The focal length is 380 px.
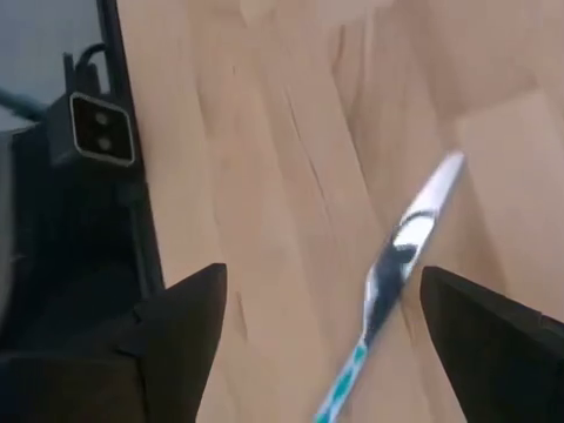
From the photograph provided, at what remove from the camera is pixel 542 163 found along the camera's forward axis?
6.72 inches

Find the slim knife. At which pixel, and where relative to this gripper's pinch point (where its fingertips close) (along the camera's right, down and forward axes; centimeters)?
(400,264), offset (4.6, 0.8, 8.5)

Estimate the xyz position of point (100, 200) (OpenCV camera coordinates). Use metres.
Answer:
(-0.135, -0.008, 0.289)

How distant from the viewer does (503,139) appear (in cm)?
17.9

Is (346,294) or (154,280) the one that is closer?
(346,294)

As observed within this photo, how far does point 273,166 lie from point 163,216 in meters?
0.09

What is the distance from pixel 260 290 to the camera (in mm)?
228

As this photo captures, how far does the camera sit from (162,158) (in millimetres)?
272

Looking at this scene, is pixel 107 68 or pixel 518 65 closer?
pixel 518 65

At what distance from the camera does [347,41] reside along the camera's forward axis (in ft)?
0.72

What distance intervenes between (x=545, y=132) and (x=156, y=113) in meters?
0.24

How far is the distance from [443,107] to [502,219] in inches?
2.48

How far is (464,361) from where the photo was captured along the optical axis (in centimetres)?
8.2

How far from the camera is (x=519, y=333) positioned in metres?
0.07

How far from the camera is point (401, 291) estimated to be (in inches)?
7.57

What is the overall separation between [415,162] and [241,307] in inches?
5.16

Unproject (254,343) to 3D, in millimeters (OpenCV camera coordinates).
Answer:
(-16, 79, 227)

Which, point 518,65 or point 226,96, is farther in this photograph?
point 226,96
